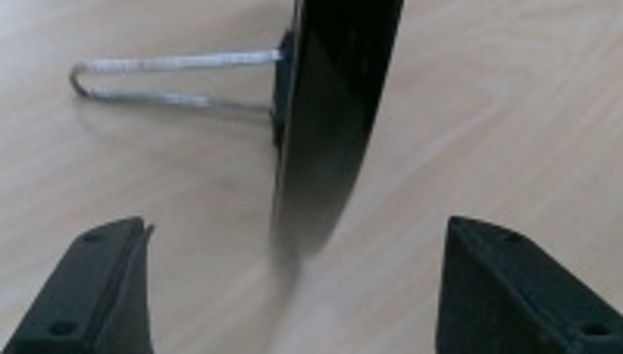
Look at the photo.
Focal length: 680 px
[request] Not the pixel distance, the real one: how far is the spot at [161, 239] from the spot at [424, 264]?
[reply] 8.7 cm
[request] Does the spot at [211, 42] appear closer to the camera than the spot at [336, 339] in this picture? Return a boolean.
[reply] false
[request] Check which of the spot at [161, 239] and the spot at [402, 170] is farther from the camera.
[reply] the spot at [402, 170]
[request] Estimate the real-world distance between the spot at [255, 145] and the spot at [211, 42].
[reply] 5.2 cm
[request] Tell me how far into the scene the spot at [167, 346] sits, measured from the camera.
[reply] 18.4 cm
[request] How far off is the spot at [424, 264] from whoever took this picture?
[reply] 23.0 cm
[request] The spot at [255, 145] — depth?
[reply] 23.9 cm
[request] How much distance lies between the spot at [402, 170] and the spot at [167, 346], point to point?
[reply] 11.1 cm
